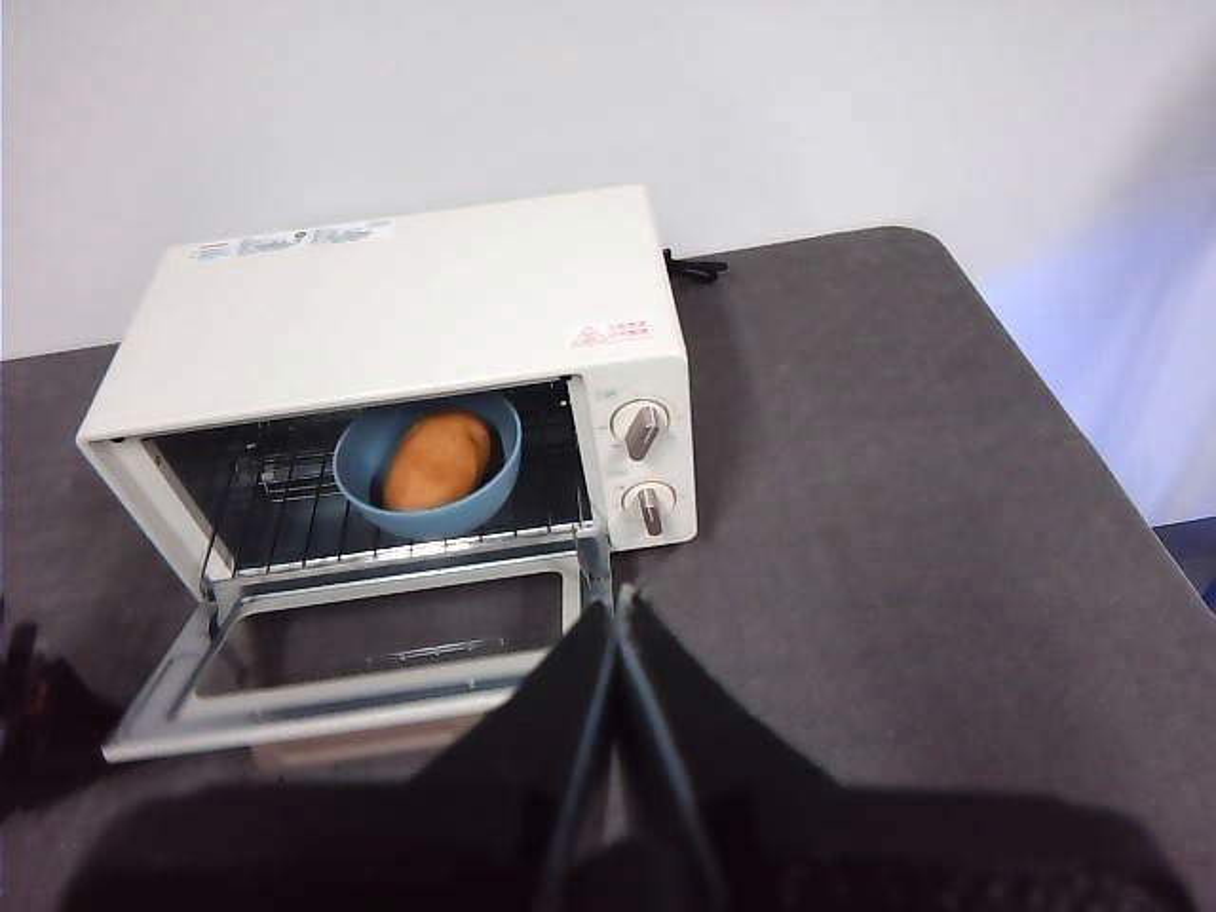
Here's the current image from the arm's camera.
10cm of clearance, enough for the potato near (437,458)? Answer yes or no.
yes
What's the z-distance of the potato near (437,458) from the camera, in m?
roughly 0.562m
